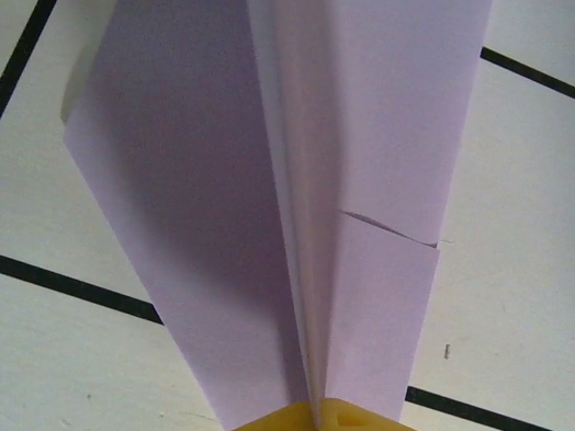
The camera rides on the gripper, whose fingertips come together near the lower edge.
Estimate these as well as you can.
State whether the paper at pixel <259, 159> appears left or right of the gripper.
left
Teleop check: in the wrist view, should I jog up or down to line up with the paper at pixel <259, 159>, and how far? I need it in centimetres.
up: 4.7 centimeters
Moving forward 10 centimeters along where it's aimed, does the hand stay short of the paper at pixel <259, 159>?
no
